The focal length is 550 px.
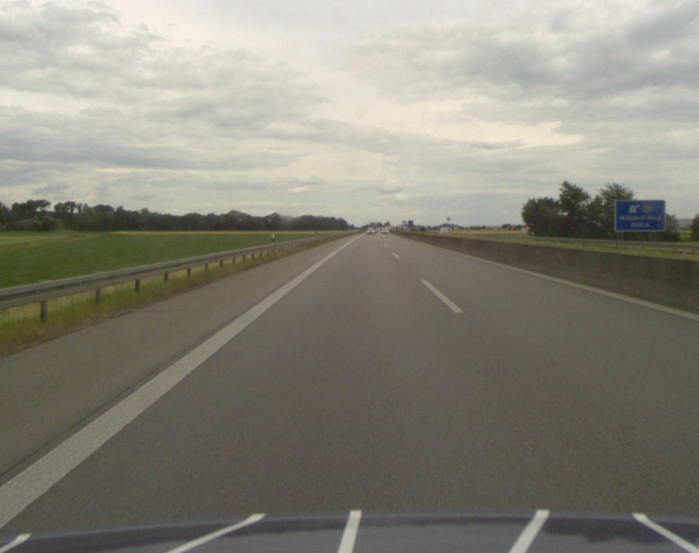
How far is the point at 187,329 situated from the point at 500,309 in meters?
5.86

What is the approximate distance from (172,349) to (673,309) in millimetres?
8588

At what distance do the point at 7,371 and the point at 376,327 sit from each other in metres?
5.18

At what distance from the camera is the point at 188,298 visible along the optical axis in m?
13.8

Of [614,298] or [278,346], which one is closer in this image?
[278,346]

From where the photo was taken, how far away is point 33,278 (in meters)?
38.4

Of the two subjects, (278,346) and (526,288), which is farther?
(526,288)

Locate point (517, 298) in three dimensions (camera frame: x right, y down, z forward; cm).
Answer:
(373, 45, 1225)

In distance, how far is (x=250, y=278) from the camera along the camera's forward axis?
19080 mm

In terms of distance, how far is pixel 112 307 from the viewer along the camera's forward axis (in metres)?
12.1

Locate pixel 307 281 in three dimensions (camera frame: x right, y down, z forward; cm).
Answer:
(-129, 13, 1722)

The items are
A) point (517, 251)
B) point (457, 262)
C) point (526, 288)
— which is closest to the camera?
point (526, 288)

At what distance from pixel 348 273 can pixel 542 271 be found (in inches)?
257

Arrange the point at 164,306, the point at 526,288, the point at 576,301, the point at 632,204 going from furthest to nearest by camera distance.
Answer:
the point at 632,204, the point at 526,288, the point at 164,306, the point at 576,301

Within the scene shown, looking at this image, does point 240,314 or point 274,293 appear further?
point 274,293

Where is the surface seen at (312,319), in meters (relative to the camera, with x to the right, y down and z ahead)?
(-0.68, 0.77, 10.27)

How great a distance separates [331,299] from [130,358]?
5.99 m

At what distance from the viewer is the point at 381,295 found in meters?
13.3

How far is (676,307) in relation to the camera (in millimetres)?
9874

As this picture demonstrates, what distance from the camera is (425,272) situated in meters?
19.2

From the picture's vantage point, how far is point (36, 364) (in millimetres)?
7315

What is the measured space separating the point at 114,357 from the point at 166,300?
5821 millimetres

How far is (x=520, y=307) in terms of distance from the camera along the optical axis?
11.1m
